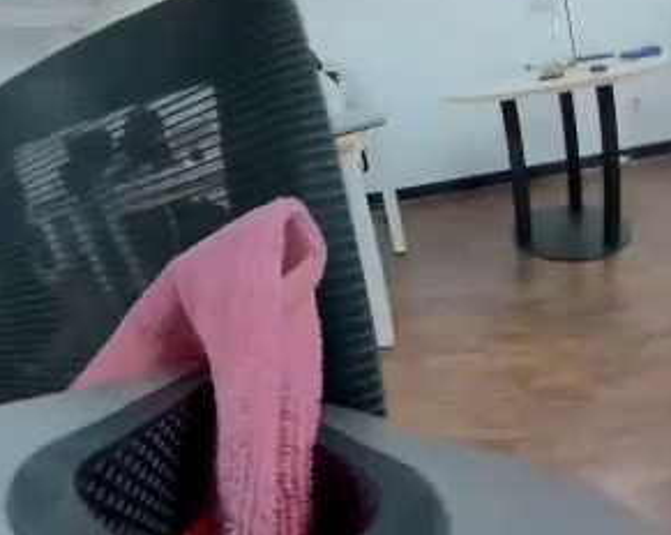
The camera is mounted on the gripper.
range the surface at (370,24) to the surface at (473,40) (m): 0.63
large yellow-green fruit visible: No
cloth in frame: Yes
